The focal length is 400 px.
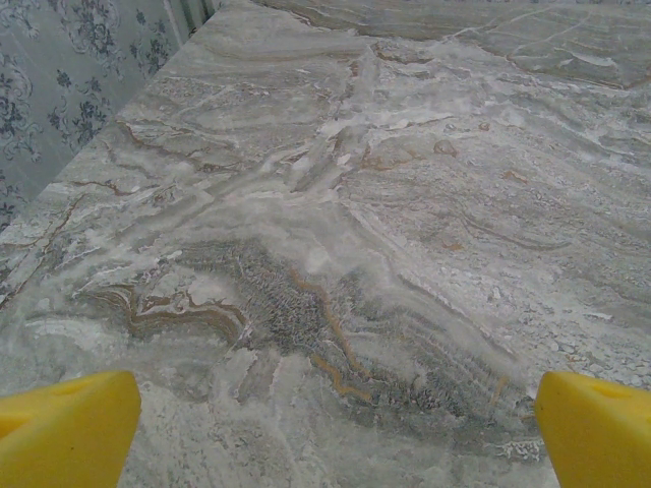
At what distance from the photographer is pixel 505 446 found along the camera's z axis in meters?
0.137

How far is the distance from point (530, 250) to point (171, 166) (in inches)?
8.26

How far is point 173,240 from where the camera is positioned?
0.209 metres

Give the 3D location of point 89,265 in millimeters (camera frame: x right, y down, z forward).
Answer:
(-124, 11, 202)

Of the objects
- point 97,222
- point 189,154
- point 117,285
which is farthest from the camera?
point 189,154

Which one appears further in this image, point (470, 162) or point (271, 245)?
point (470, 162)

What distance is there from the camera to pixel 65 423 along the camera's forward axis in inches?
2.77

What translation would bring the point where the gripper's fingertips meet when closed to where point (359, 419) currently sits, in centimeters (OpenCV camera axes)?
(0.9, 2.9, 5.4)

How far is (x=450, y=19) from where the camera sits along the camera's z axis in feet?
1.141

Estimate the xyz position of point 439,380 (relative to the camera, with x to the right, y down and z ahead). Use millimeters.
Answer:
(42, 52, 153)

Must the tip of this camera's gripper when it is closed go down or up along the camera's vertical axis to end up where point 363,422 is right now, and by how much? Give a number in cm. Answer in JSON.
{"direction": "down", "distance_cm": 3.0}

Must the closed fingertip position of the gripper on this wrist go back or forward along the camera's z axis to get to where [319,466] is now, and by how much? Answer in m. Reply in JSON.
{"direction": "forward", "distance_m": 0.045}

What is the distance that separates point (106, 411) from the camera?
0.269 ft

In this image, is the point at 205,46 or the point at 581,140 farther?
the point at 205,46

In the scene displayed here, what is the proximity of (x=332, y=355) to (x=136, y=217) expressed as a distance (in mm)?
138

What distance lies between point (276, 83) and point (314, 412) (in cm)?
24.2

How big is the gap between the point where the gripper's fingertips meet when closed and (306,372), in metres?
0.069

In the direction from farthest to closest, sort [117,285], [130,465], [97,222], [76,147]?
[76,147], [97,222], [117,285], [130,465]

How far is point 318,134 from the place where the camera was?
257 millimetres

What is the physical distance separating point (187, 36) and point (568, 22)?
1.247 ft

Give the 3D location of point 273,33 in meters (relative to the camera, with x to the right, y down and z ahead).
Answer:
(-0.052, -0.191, 0.357)

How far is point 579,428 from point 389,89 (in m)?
0.254

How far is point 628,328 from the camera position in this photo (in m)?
0.161

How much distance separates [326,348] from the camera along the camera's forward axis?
165 mm

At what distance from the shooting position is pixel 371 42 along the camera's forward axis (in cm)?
33.2

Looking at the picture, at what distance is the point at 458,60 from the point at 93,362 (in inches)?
12.09

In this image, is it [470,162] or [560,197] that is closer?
[560,197]
